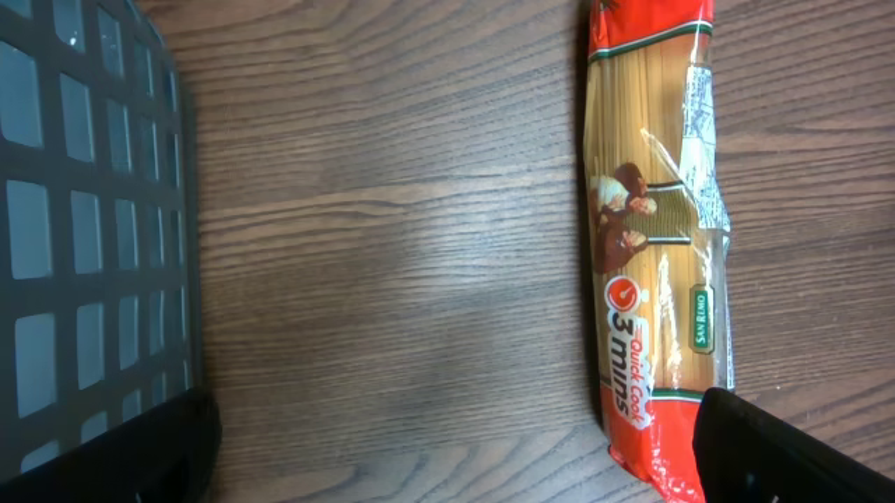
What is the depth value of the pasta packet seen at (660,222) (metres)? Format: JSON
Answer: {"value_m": 0.224}
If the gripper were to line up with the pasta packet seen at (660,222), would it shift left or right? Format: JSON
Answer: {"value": "right"}
